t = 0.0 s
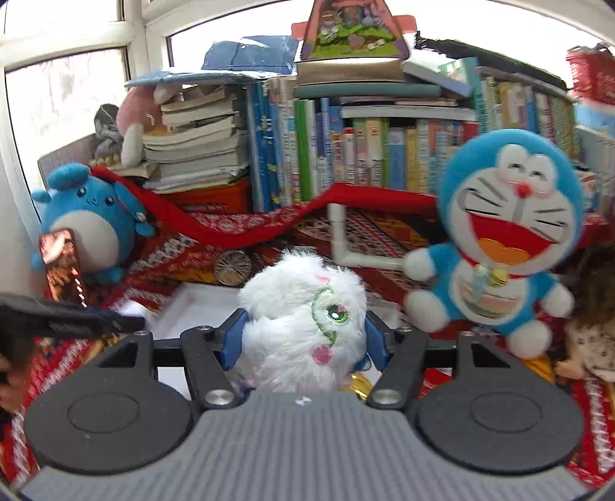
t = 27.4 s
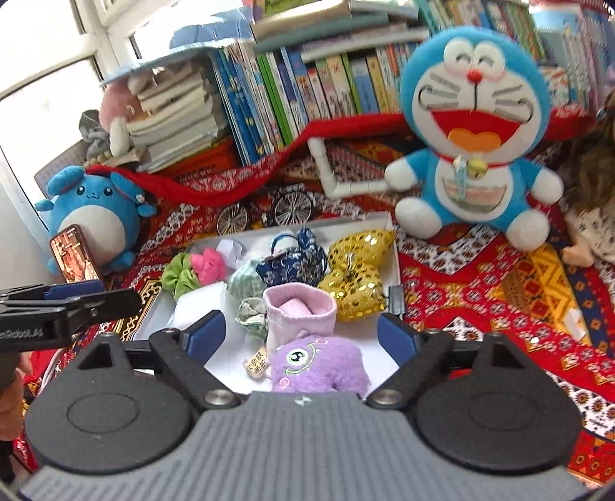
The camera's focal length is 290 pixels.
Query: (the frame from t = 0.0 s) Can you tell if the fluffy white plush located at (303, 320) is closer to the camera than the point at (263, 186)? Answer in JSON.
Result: {"value": true}
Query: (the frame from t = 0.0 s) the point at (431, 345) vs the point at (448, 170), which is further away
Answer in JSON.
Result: {"value": "point at (448, 170)"}
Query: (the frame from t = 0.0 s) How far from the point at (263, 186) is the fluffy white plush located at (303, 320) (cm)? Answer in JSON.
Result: {"value_cm": 37.2}
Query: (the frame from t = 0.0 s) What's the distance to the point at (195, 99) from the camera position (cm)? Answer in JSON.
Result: {"value_cm": 41.4}
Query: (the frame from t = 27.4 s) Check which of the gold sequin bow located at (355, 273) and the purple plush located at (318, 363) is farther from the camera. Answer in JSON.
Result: {"value": "gold sequin bow"}
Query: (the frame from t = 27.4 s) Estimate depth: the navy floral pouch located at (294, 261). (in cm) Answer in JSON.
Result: {"value_cm": 27.8}
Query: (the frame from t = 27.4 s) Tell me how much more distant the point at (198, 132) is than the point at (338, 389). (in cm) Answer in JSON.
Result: {"value_cm": 25.2}
